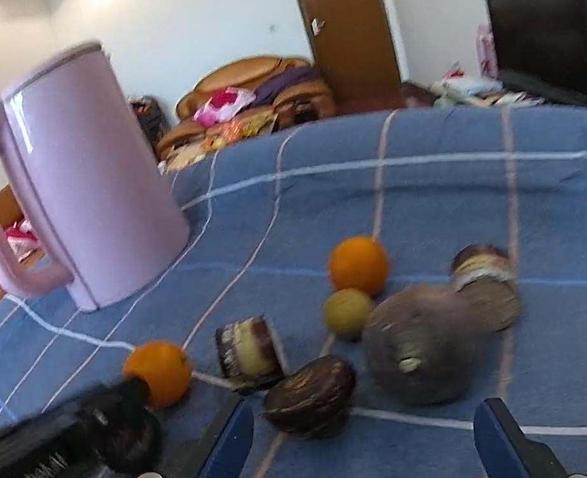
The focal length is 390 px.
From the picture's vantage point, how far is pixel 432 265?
22.0 cm

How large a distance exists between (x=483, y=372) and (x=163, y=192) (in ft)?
1.009

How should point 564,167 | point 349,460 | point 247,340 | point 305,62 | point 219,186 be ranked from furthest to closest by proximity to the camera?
point 305,62, point 219,186, point 564,167, point 247,340, point 349,460

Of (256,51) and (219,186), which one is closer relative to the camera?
(219,186)

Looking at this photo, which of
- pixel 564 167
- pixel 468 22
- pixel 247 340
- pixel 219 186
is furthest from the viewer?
pixel 468 22

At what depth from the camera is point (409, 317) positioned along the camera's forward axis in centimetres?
13.7

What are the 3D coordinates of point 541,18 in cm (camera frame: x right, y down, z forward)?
(93.3, -95.9, 118.1)

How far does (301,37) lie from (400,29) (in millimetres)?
1030

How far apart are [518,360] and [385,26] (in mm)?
4378

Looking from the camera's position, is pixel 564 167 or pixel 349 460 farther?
pixel 564 167

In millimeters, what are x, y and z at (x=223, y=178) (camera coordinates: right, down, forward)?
(-68, -58, 371)

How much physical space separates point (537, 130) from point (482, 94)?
175.6cm

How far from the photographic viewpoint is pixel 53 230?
11.33 inches

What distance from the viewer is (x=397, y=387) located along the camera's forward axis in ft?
0.452

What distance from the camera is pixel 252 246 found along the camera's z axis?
0.305 metres

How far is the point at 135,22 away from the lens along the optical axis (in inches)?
141.03

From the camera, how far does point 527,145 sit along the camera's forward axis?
21.9 cm

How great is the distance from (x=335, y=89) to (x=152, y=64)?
2016 millimetres

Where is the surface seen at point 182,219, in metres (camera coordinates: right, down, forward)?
(-0.109, -0.021, 0.374)

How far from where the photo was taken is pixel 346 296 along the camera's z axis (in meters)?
0.192

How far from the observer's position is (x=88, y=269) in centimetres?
30.9

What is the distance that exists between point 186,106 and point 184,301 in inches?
150.90

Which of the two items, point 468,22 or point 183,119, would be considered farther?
point 183,119
